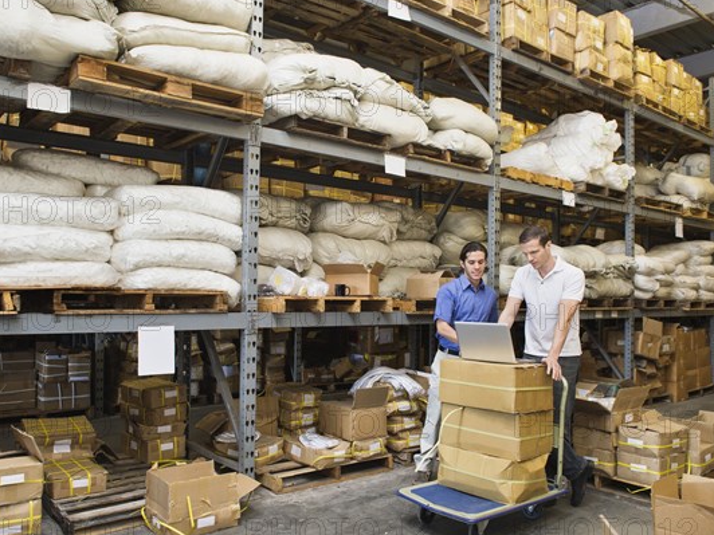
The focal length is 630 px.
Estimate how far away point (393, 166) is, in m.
5.582
